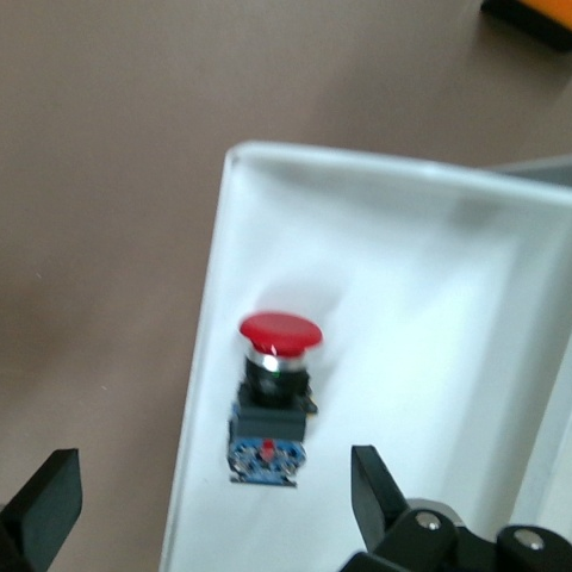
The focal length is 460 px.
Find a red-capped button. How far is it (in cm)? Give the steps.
Position in the image: (281, 334)
Endpoints: (240, 327), (319, 341)
Apparent size = √((319 − 240)² + (341 − 327)²) = 80 px
Real size ≈ 3.6 cm
Depth = focal length × real size / apparent size = 460 × 3.6 / 80 = 20.7 cm
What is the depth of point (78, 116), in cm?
34.5
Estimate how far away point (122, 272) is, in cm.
37.1
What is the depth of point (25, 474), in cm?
40.4
